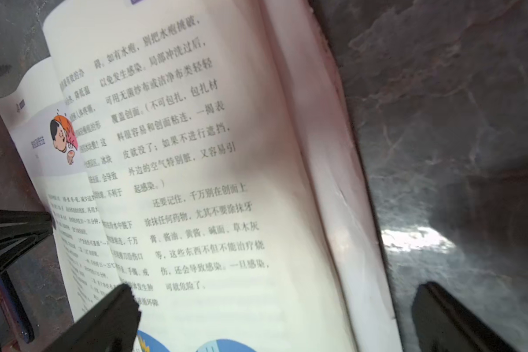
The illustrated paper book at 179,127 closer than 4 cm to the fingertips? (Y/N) N
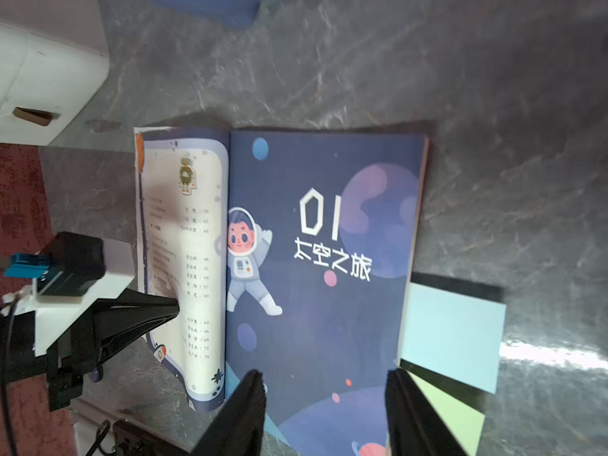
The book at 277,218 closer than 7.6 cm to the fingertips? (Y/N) N
